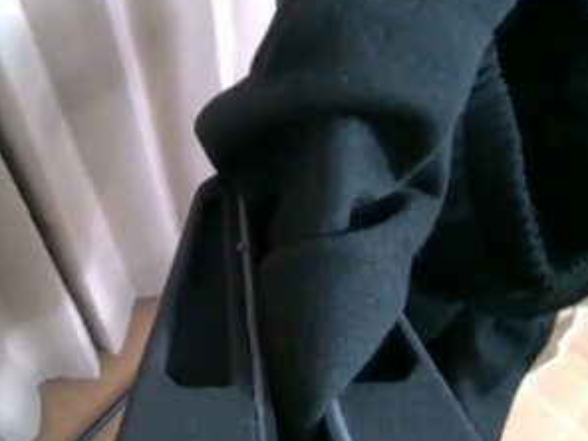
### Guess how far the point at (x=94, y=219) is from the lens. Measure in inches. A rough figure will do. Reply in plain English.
The range from the camera to the point at (x=94, y=219) is 43 in.

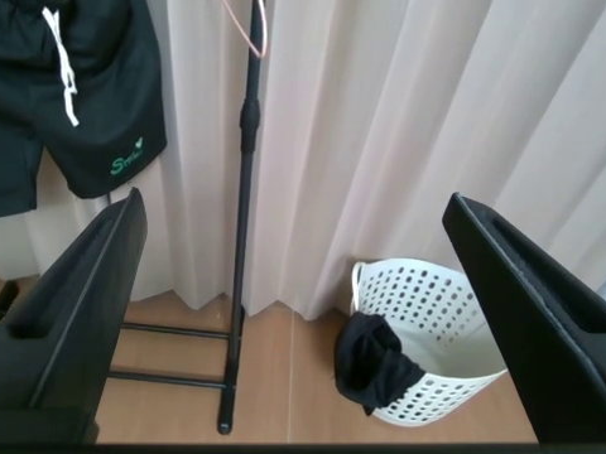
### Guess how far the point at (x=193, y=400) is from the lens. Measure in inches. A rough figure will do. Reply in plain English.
The range from the camera to the point at (x=193, y=400) is 44 in.

